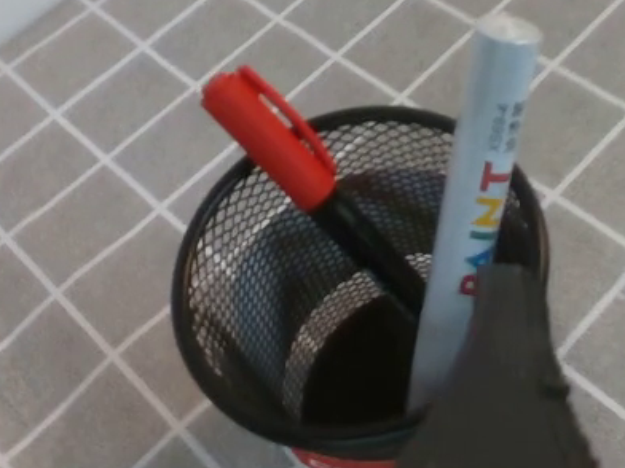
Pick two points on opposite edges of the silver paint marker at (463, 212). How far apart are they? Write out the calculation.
True size ~ 1.5 cm
Endpoints: (441, 208), (502, 220)
Size in the image = sqrt((502 - 441)**2 + (220 - 208)**2) = 62 px
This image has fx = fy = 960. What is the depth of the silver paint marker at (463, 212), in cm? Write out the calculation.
Distance = focal length * true size / size in the image = 960 * 1.5 / 62 = 23.2 cm
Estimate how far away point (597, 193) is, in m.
0.346
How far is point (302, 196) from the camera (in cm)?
24.7
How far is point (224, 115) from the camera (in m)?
0.238
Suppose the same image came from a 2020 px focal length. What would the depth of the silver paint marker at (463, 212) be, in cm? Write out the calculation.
Distance = focal length * true size / size in the image = 2020 * 1.5 / 62 = 48.9 cm
